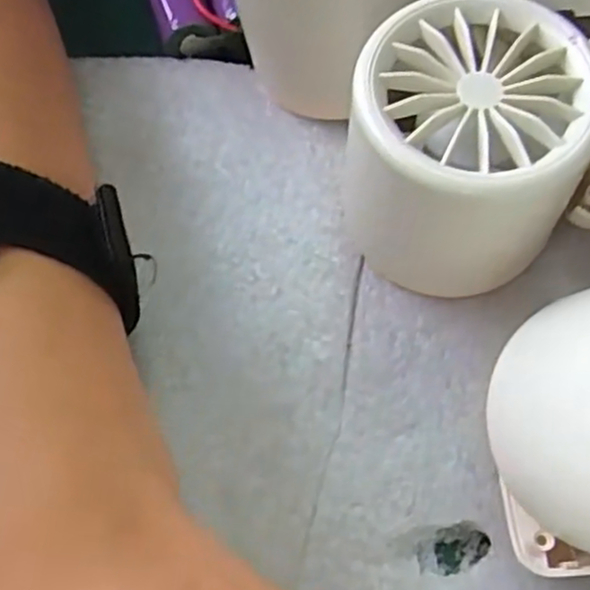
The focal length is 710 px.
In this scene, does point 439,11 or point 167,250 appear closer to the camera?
point 439,11

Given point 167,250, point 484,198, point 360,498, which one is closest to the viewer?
point 484,198

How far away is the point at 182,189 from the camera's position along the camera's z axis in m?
0.207

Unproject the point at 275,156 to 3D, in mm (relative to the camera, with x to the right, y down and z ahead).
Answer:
(-6, -41, 210)

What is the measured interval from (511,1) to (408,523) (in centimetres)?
12.3

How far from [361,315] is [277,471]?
0.147ft

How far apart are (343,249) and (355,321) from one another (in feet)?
0.072

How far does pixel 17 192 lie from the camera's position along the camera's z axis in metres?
0.149

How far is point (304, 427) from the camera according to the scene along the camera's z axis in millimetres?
177

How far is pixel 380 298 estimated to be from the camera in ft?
0.619

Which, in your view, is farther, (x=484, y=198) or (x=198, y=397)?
(x=198, y=397)

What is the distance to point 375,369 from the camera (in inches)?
7.17

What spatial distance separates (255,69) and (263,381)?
0.103m

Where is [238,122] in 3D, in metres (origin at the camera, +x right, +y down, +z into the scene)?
(-0.017, -0.052, 0.217)

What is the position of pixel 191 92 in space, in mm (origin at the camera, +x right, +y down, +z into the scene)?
(-32, -64, 226)

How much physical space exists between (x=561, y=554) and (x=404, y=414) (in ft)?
0.156

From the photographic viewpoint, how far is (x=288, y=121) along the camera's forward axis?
0.216m

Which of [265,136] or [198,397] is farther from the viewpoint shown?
[265,136]

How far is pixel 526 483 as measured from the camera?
0.473ft

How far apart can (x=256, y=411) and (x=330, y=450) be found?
0.068 ft

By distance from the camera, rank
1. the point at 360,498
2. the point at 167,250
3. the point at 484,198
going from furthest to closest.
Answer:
1. the point at 167,250
2. the point at 360,498
3. the point at 484,198

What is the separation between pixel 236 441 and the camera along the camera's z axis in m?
0.177

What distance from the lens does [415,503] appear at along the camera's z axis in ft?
0.558
